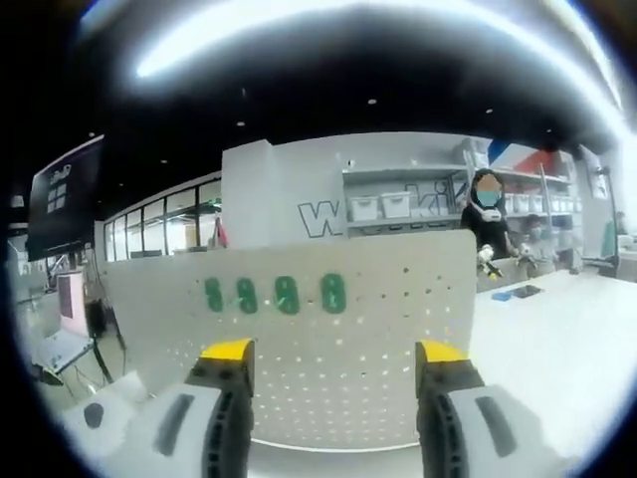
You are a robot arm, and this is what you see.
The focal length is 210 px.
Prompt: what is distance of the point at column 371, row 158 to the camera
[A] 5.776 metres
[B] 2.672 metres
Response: [B]

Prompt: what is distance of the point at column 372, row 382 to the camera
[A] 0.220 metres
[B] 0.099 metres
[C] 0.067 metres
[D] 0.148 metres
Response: [A]

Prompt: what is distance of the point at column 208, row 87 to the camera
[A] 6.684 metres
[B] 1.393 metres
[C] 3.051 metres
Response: [B]

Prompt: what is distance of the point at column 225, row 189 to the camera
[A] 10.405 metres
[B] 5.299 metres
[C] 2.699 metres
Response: [C]

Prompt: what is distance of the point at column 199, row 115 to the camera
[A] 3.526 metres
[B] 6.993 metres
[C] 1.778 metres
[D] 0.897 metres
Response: [C]

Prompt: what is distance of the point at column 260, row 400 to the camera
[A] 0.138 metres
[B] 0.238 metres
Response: [B]

